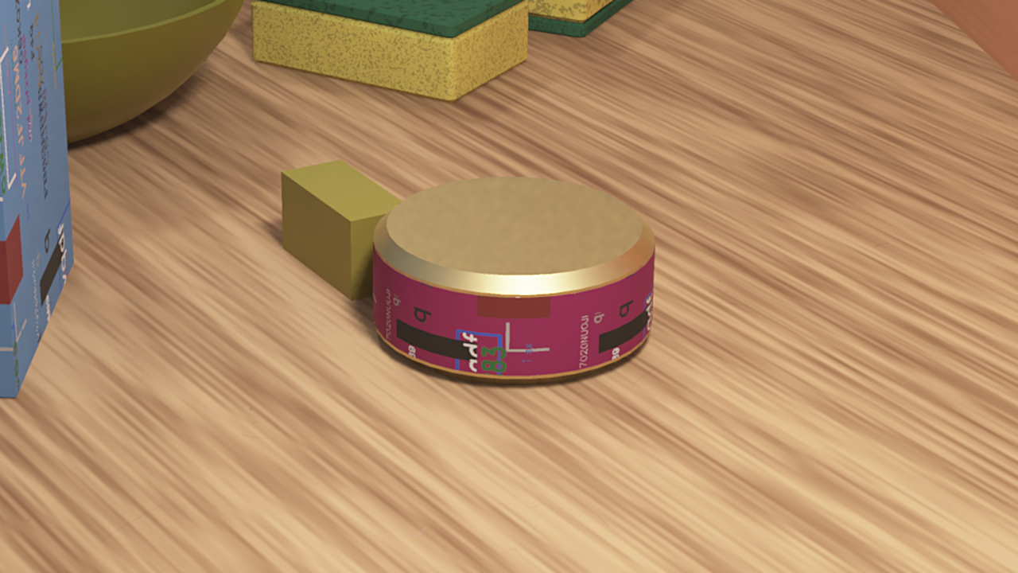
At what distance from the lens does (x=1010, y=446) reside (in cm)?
72.4

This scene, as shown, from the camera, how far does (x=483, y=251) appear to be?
29.75 inches

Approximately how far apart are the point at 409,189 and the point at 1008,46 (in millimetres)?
267

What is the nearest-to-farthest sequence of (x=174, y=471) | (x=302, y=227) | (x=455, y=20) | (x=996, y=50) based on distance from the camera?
(x=174, y=471)
(x=302, y=227)
(x=455, y=20)
(x=996, y=50)

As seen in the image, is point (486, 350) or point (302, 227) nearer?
point (486, 350)

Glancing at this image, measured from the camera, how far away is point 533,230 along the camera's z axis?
0.770 metres

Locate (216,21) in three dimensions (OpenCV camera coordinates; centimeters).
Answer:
(-10.3, -9.3, 90.5)

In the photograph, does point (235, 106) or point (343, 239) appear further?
point (235, 106)

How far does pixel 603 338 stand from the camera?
2.471ft

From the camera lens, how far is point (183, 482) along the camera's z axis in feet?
2.286

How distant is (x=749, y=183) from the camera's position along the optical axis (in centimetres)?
90.2

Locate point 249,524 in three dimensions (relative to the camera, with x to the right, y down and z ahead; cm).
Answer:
(-6.8, 6.3, 67.6)

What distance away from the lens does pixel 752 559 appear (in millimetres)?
664

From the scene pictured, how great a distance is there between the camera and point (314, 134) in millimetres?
940

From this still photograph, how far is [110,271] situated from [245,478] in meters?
0.148

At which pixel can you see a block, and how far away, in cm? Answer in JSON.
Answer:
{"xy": [334, 223], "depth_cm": 80.5}

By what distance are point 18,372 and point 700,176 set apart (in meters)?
0.274
